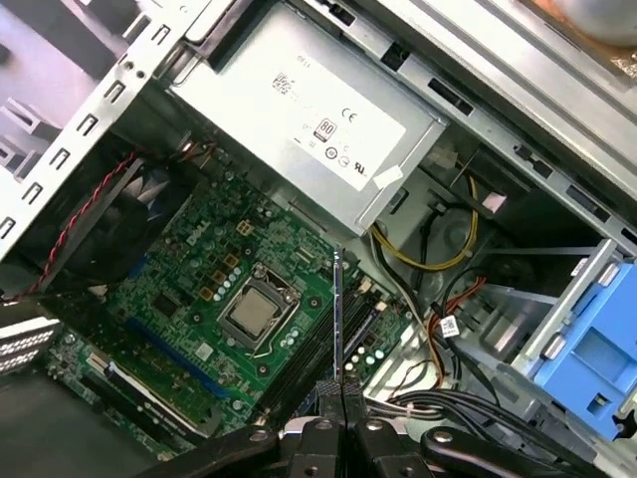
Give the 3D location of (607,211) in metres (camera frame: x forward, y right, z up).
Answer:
(0.204, 0.152, 0.016)

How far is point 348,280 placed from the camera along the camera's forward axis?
1.148ft

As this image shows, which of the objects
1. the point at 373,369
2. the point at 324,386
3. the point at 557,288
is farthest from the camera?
the point at 373,369

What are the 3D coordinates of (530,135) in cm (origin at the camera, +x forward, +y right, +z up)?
(20.2, 11.0, 5.5)

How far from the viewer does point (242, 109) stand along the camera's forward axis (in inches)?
8.43

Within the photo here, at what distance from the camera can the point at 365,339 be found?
0.342 meters

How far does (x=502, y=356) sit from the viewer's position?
35.6 centimetres

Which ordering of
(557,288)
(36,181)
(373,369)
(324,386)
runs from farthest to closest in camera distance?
(373,369) → (557,288) → (36,181) → (324,386)

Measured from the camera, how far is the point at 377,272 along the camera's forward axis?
1.168ft

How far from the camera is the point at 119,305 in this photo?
1.145 feet

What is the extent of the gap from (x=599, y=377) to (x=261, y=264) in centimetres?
24.8

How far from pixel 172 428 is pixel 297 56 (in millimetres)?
259

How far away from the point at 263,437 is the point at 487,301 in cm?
30.1

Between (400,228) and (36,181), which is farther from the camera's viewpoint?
(400,228)

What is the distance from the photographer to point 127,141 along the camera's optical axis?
226 millimetres

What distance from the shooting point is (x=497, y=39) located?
363mm

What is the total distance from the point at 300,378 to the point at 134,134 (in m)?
0.233

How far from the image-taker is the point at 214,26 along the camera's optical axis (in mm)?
203

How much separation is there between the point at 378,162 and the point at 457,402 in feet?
0.605

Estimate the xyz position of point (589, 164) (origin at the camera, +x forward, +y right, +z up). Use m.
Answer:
(0.196, 0.137, 0.039)

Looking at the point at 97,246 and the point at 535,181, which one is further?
the point at 97,246
